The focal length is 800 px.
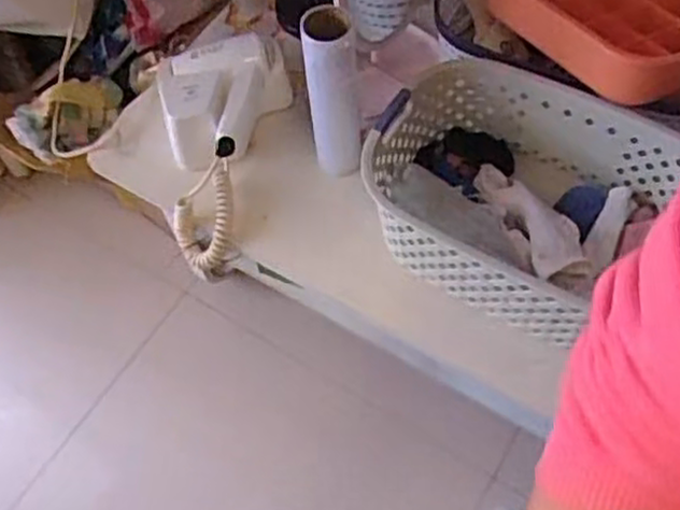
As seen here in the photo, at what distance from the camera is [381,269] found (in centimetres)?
103.3

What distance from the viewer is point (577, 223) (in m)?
0.94

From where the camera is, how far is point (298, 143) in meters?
1.15

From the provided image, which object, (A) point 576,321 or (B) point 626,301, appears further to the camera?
(A) point 576,321

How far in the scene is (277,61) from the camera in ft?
3.56

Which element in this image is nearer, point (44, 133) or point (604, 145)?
point (604, 145)

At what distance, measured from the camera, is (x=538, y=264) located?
0.86 m

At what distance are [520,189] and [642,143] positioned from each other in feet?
0.50

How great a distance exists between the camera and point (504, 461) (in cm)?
120.0

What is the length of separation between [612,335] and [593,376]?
20mm

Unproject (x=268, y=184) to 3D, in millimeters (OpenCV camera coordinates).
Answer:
(-94, -96, 1057)

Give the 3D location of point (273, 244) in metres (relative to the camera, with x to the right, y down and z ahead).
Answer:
(-0.083, -0.016, 1.020)

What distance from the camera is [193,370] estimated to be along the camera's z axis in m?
1.43

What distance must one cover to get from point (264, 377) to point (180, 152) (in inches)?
20.78

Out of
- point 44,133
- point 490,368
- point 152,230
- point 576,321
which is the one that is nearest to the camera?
point 576,321

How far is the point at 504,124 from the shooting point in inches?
40.06

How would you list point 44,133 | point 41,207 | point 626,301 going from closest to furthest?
point 626,301 → point 44,133 → point 41,207

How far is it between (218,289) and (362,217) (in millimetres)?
404

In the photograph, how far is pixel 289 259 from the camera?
102.7 centimetres

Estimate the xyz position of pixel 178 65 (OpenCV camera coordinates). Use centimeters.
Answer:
(-21.3, -25.2, 103.4)

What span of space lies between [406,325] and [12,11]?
2.348 ft

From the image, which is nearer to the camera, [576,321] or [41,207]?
[576,321]

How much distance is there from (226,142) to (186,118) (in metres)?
0.06
